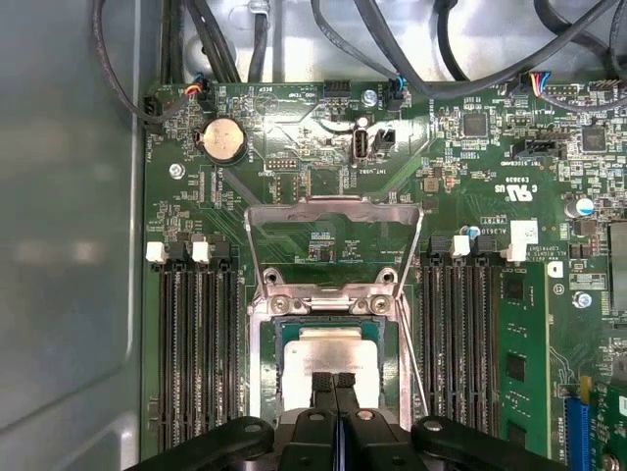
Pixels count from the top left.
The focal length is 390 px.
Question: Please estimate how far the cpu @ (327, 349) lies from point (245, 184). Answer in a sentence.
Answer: The distance from the cpu @ (327, 349) to point (245, 184) is 0.087 meters.

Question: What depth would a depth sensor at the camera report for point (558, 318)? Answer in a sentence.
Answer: The scene depth at point (558, 318) is 0.184 meters.

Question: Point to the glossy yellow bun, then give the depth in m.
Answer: No glossy yellow bun in view, so I can't say.

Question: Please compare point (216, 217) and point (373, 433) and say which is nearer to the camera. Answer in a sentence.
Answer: Measured from the camera, the closer of point (216, 217) and point (373, 433) is point (373, 433).

